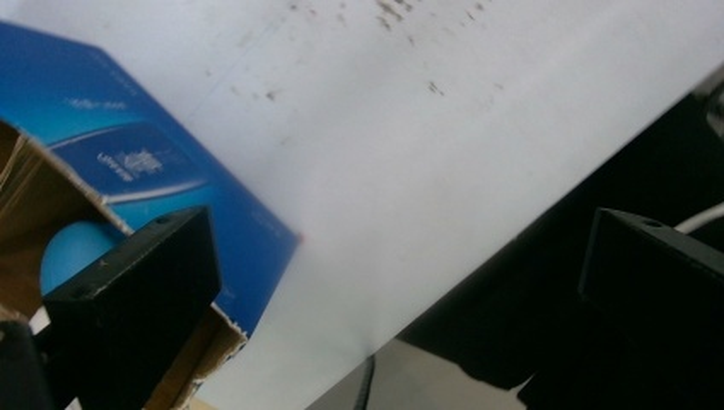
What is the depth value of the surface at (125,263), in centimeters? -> 6.8 centimeters
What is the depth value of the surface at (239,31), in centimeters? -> 31.6 centimeters
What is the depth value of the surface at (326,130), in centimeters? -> 33.8 centimeters
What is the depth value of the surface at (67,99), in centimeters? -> 22.4 centimeters
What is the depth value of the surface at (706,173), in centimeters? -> 43.9 centimeters
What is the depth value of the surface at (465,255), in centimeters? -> 36.9 centimeters
